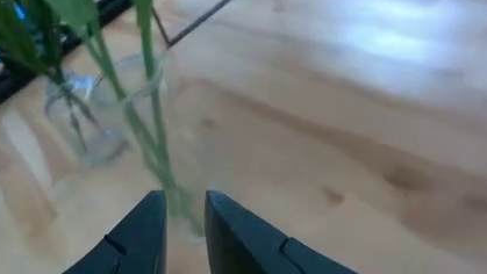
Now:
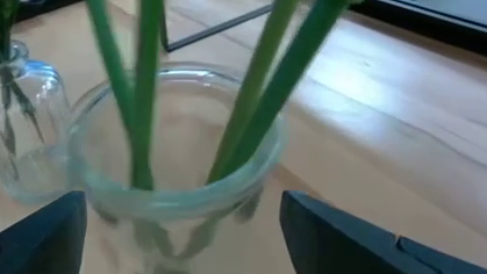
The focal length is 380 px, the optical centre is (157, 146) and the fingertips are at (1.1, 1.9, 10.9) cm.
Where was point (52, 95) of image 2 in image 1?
[94, 93]
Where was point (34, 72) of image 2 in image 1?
[80, 84]
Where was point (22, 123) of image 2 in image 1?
[82, 116]
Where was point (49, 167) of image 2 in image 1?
[107, 141]
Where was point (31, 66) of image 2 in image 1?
[78, 81]
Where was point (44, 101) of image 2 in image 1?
[91, 99]
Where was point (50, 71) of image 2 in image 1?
[89, 81]
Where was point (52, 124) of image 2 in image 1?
[100, 113]
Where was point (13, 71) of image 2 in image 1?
[68, 87]
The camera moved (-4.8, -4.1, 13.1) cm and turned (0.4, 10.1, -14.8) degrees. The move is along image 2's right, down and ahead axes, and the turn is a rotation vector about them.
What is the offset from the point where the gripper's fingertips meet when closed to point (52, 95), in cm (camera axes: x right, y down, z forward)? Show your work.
Match in image 1: (94, 93)
Lens distortion: small
Corrected for the turn = (94, 93) rotated by (-0.4, -10.1, 14.8) degrees = (40, 70)
Disparity in y = 70 - 95 = -25 px
Pixels from centre = 70 - 146 = -76 px
Depth = (focal length × move down - pixels from centre × move ahead) / disparity = (380 × (-4.1) - (-76) × 13.1) / (-25) = (-1558 - (-995.6)) / (-25) = -562.4 / (-25) = 22.5 cm
Right of the camera = (x - centre x) × depth / focal length = (52 - 157) × 22.5 / 380 = -6.2 cm
Down from the camera = (y - centre y) × depth / focal length = (95 - 146) × 22.5 / 380 = -3.0 cm
Offset = (right, down, depth) - fingertips = (-6.2, -3.0, 22.5) - (1.1, 1.9, 10.9) = (-7.3, -4.9, 11.6) cm
Between the fingers? no
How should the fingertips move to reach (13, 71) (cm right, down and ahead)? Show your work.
Match in image 1: (68, 87)
Lens distortion: small, but the shift is too small to rely on once the turn is undone
Estimated depth ≈ 21.1 cm
Right of the camera = (x - centre x) × depth / focal length = (13 - 157) × 21.1 / 380 = -8.0 cm
Down from the camera = (y - centre y) × depth / focal length = (71 - 146) × 21.1 / 380 = -4.2 cm
Offset = (right, down, depth) - fingertips = (-8.0, -4.2, 21.1) - (1.1, 1.9, 10.9) = (-9.1, -6.1, 10.2) cm
Between the fingers? no
